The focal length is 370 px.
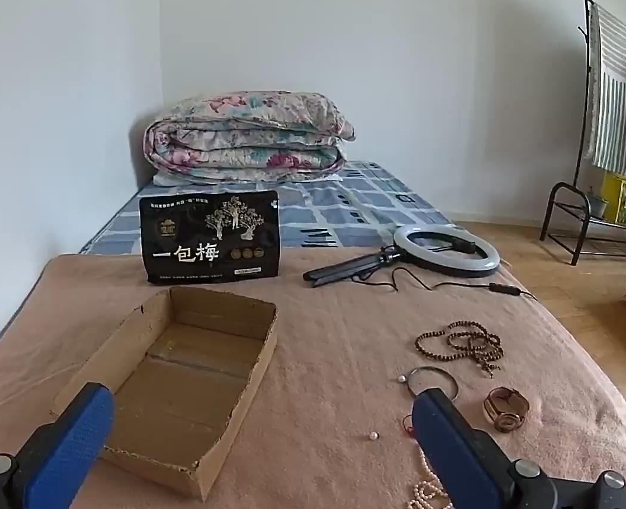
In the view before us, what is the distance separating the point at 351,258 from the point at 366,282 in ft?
0.28

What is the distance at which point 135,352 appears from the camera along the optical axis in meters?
0.41

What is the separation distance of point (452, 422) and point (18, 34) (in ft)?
2.62

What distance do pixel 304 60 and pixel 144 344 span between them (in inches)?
60.60

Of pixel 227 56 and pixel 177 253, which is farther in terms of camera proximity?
pixel 227 56

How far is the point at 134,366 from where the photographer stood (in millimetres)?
400

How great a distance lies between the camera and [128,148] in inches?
42.95

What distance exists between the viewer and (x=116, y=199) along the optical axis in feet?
3.27

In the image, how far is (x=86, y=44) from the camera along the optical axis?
2.305 feet

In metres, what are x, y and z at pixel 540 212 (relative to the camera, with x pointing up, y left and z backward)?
(0.307, -1.526, -2.083)

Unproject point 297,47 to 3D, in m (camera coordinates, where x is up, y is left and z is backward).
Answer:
(0.970, 0.041, -1.523)

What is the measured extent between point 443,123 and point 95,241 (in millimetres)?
1716

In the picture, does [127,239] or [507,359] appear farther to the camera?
[127,239]

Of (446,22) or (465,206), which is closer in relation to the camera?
(446,22)

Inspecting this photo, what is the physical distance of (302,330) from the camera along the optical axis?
51.2cm

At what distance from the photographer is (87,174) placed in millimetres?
792

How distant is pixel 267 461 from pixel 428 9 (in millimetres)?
2004

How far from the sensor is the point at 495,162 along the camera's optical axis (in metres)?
1.91

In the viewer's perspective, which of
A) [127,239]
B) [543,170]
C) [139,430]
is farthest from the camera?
[543,170]

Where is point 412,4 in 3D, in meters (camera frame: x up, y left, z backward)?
(1.264, -0.549, -1.493)

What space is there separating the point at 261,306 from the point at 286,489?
0.766 ft

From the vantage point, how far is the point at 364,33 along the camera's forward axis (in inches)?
60.46

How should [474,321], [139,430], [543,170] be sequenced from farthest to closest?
[543,170]
[474,321]
[139,430]
